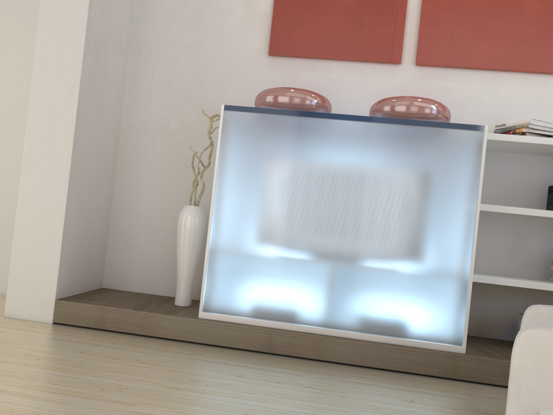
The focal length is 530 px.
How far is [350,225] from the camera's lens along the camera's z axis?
333 centimetres

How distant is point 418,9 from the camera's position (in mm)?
4006

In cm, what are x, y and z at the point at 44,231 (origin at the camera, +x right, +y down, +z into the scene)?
(-156, 16, 354)

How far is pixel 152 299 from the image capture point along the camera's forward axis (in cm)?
395

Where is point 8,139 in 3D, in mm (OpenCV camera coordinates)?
(-2223, -566, 4381)

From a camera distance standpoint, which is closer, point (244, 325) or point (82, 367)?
point (82, 367)

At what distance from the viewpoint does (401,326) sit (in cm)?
327

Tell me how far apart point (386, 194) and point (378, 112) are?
59 cm

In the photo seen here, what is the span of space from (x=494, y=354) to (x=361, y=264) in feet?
3.24

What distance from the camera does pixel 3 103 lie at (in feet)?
14.4

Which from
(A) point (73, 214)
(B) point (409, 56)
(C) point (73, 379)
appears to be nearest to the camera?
(C) point (73, 379)

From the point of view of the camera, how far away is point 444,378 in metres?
3.22

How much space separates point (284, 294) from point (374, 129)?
1184 millimetres

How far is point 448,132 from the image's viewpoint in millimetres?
3285

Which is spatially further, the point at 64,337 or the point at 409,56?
the point at 409,56

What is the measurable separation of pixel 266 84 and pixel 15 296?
7.71 ft

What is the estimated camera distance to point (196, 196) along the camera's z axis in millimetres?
3885

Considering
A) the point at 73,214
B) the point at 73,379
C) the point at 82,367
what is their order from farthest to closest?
1. the point at 73,214
2. the point at 82,367
3. the point at 73,379

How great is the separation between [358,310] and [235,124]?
4.65 ft

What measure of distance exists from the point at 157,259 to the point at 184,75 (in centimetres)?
147

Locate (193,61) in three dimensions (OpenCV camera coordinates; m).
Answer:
(-0.66, -1.16, 4.20)

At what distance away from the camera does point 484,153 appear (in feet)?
10.7

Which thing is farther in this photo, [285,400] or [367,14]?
[367,14]
